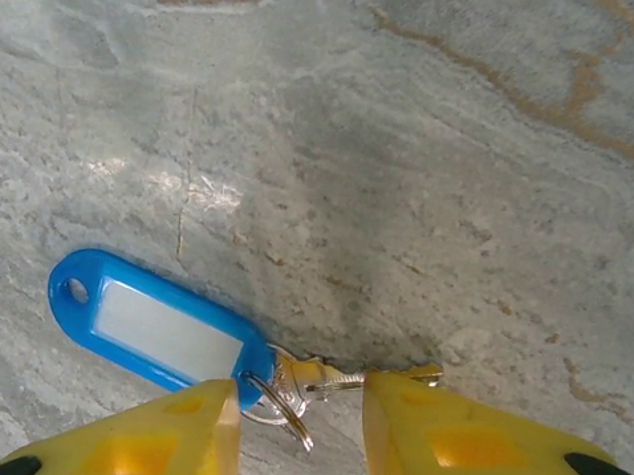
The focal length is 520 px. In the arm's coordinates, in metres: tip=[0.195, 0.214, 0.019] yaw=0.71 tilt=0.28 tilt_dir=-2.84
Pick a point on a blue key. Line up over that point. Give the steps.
Blue key: at (158, 327)
Where the gripper would land: (310, 377)
Offset right in the picture: about -0.032 m
Offset up in the picture: about 0.008 m
Picture right, in the arm's axes = (cos(yaw), sin(yaw)) = (cos(0.71), sin(0.71)) = (0.758, 0.652)
Picture up, in the arm's axes = (-sin(yaw), cos(yaw)) = (-0.652, 0.758)
Move = offset right * picture right + offset up * picture up = -0.032 * (0.758, 0.652) + 0.008 * (-0.652, 0.758) = (-0.029, -0.015) m
Goal = tip + move = (0.195, 0.214) + (-0.029, -0.015) = (0.166, 0.199) m
Length of the move = sqrt((-0.029)^2 + (-0.015)^2) = 0.033 m
Lined up before the move (within 0.02 m)? 0.033 >= 0.02, so no
